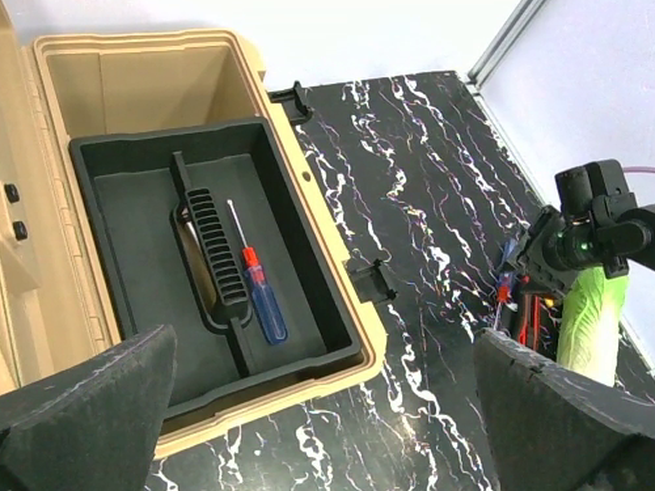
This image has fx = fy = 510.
Operator: The surface at (129, 310) — depth in centimeters?
Robot: 44.8 cm
Operator: The surface at (269, 410) — depth in centimeters?
Robot: 42.8 cm
Operator: The surface at (620, 485) — depth in centimeters?
Robot: 7.1 cm
Operator: The surface at (532, 398) — depth in centimeters?
Robot: 10.2 cm
Operator: The surface at (228, 303) — depth in centimeters?
Robot: 46.2 cm
